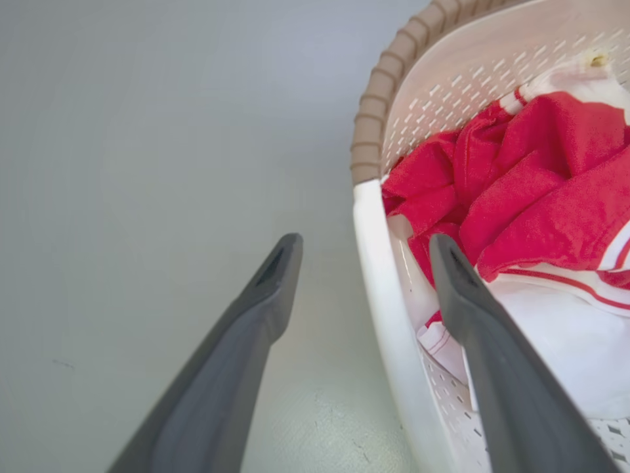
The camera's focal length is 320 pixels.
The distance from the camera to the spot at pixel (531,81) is 0.17 m.
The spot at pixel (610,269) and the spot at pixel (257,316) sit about 0.18 m from each other.
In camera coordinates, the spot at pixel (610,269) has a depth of 0.15 m.
